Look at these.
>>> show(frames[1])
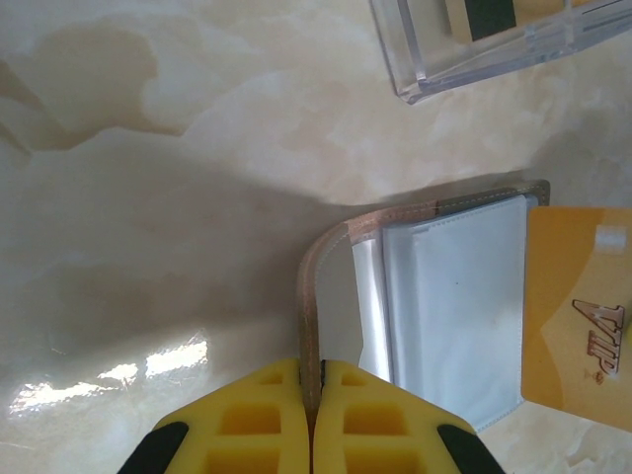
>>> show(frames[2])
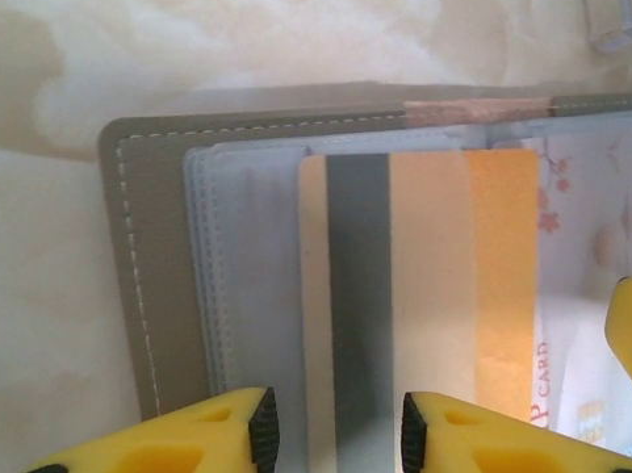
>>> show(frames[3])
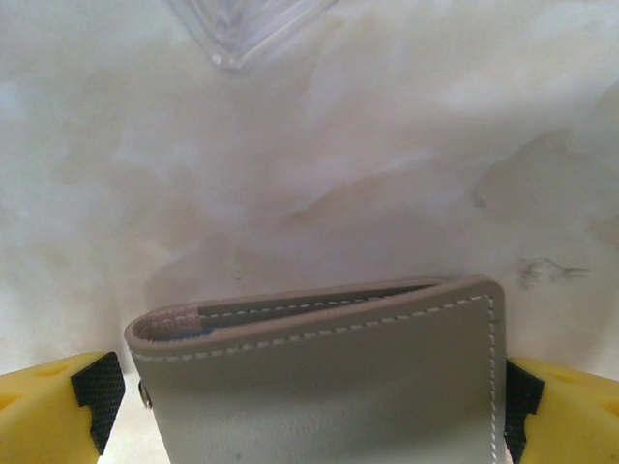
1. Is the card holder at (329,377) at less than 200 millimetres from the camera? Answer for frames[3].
yes
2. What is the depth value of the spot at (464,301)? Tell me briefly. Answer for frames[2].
The camera is 105 millimetres from the spot at (464,301).
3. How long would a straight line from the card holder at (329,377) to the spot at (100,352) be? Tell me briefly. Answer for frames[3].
Estimated: 55 millimetres.
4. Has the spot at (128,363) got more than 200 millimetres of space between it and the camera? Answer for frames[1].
no
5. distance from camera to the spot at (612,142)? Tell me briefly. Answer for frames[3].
Its depth is about 74 millimetres.
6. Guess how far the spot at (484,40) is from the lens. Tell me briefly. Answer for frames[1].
136 millimetres from the camera.
